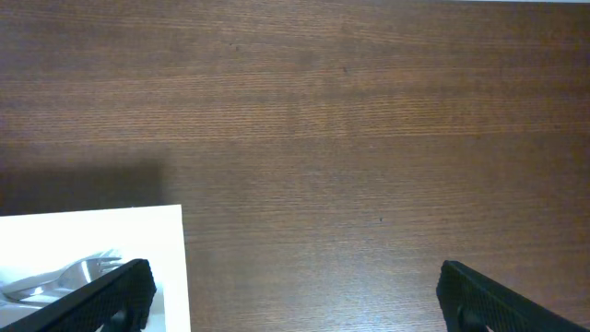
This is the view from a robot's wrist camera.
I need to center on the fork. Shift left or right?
left
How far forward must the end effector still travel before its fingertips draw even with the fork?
approximately 12.5 centimetres
